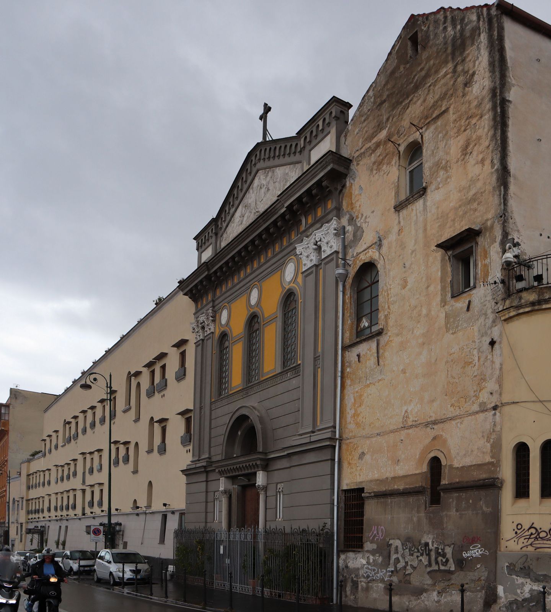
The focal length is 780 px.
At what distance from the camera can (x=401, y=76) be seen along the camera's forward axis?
69.3 feet

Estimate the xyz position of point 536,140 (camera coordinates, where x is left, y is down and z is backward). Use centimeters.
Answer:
(-597, -378, -1780)

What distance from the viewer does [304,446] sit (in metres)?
22.5

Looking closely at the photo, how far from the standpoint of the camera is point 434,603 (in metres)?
16.6

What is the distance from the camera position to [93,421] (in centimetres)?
5169

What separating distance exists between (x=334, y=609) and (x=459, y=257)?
9.05 m

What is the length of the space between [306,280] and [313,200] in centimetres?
250

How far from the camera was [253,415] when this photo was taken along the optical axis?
25922 millimetres

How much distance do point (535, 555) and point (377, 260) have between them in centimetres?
907

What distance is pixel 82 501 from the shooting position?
52.7m

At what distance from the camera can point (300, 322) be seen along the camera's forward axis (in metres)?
24.2

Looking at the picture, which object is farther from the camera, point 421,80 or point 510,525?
point 421,80

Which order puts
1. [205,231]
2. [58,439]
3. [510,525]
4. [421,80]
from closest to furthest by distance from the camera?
1. [510,525]
2. [421,80]
3. [205,231]
4. [58,439]

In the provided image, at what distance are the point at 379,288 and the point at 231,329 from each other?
389 inches

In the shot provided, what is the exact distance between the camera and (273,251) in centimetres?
2677

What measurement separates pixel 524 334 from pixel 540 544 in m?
4.04

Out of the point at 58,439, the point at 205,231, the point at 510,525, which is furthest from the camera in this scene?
the point at 58,439

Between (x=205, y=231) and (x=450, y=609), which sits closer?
(x=450, y=609)

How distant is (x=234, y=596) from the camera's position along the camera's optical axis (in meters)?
23.0

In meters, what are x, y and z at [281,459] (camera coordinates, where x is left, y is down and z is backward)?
(-0.19, 4.74, -24.05)

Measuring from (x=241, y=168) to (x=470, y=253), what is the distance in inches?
551

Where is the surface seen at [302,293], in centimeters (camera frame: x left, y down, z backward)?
(-85, -37, -2417)
